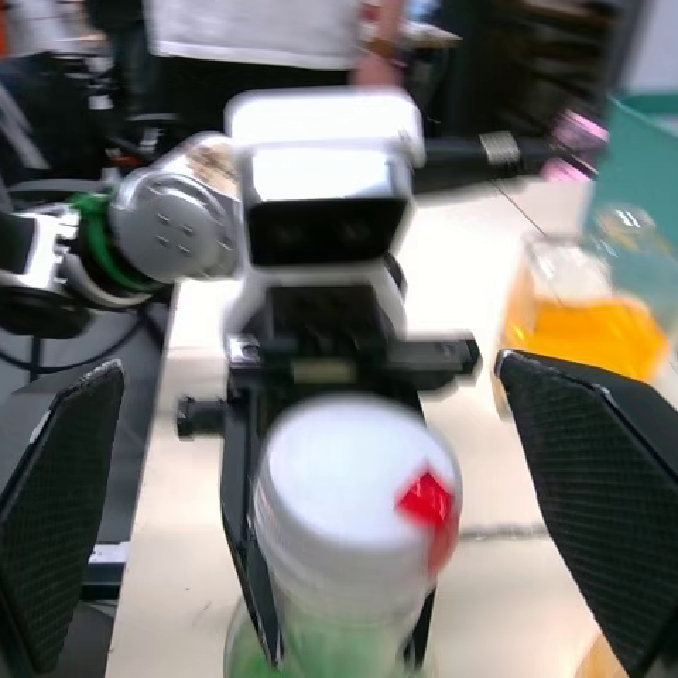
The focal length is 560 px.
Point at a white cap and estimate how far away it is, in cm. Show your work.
Location: (346, 452)
Endpoints: (257, 480), (426, 521)
Size in pixels = sqrt((426 - 257)**2 + (521 - 480)**2) = 174 px
True size ~ 3.0 cm
Depth = focal length * true size / size in pixels = 560 * 3.0 / 174 = 9.7 cm
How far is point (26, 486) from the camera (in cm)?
6.3
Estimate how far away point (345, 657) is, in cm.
11.3
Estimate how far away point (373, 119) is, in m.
0.138
